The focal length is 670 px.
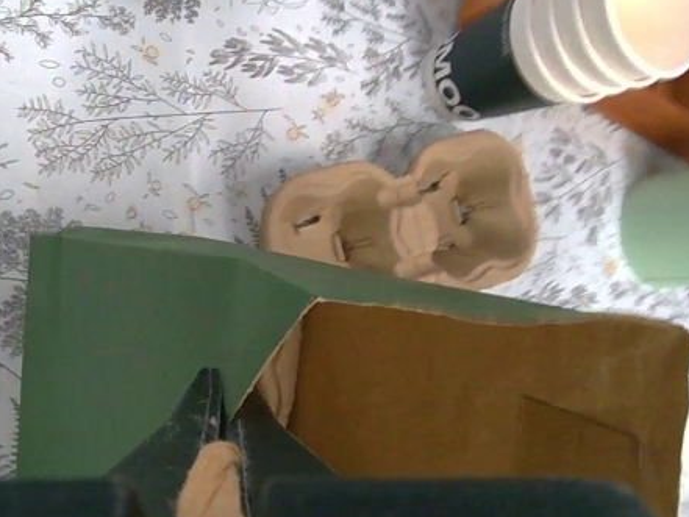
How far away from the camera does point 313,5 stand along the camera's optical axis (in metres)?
0.477

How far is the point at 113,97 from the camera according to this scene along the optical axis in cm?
39.4

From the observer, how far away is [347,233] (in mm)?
463

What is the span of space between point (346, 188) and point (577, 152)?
0.271 meters

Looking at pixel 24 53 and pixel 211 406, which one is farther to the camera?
pixel 24 53

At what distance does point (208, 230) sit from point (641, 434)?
0.967 ft

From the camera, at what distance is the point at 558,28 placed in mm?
415

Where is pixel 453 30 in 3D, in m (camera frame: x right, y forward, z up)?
(0.082, 0.547, 0.176)

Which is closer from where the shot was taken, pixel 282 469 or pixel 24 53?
pixel 282 469

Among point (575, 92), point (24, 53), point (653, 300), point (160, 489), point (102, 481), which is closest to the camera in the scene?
point (102, 481)

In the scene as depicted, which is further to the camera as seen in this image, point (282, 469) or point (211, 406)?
point (211, 406)

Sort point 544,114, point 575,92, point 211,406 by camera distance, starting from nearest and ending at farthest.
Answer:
1. point 211,406
2. point 575,92
3. point 544,114

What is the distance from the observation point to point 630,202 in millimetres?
641

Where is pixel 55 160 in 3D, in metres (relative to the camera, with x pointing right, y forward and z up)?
(-0.168, 0.372, 0.058)

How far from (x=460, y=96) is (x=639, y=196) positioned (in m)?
0.230

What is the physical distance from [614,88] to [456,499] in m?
0.440

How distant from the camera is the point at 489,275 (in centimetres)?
48.1

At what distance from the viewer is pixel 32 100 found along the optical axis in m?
0.367

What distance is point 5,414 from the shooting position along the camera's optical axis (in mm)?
347

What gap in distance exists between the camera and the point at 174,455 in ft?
0.292

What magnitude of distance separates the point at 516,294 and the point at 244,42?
291 millimetres

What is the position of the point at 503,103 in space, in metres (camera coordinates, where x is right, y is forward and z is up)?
(0.106, 0.485, 0.105)

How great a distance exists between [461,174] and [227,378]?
1.357 ft
